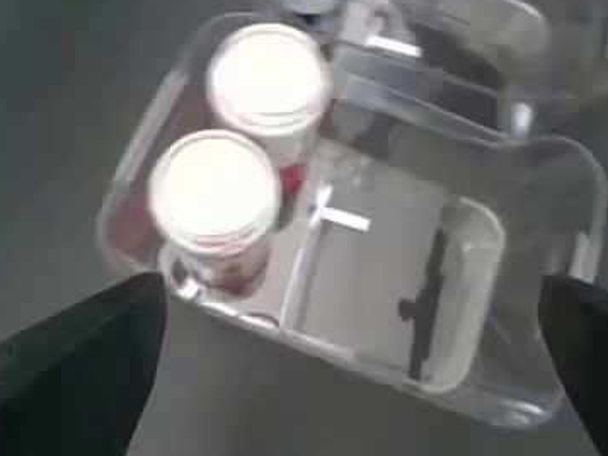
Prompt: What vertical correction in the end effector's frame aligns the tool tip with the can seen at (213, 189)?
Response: 0.024 meters down.

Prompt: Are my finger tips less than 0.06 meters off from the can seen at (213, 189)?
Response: No.

